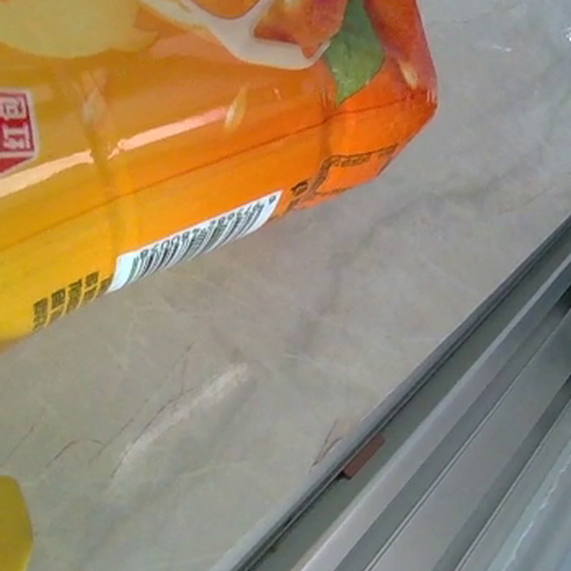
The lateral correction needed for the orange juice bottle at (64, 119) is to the left.
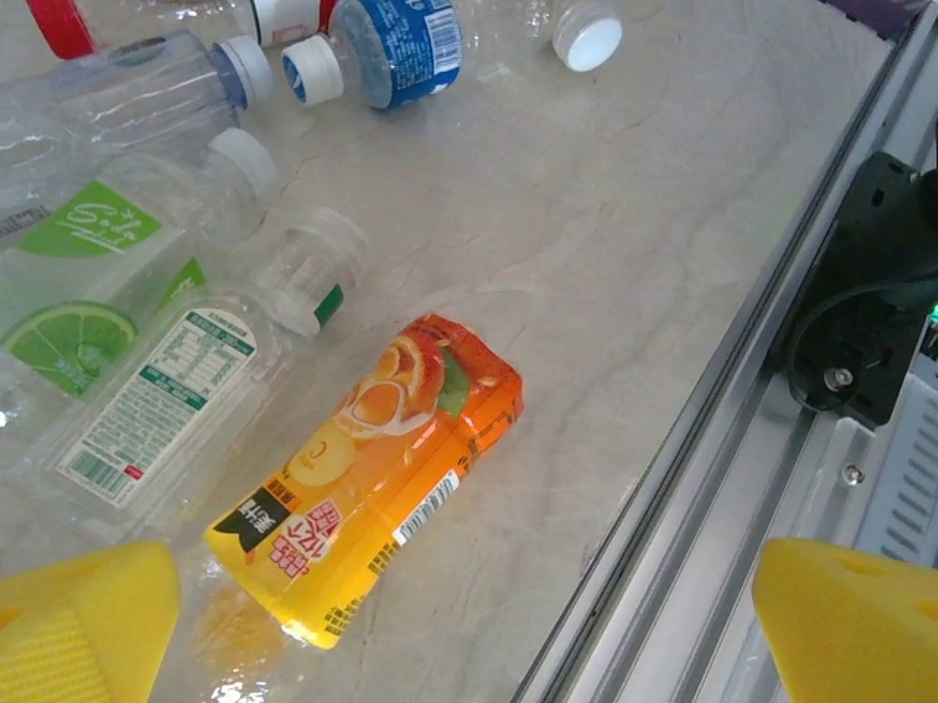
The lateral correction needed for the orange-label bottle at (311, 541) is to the left.
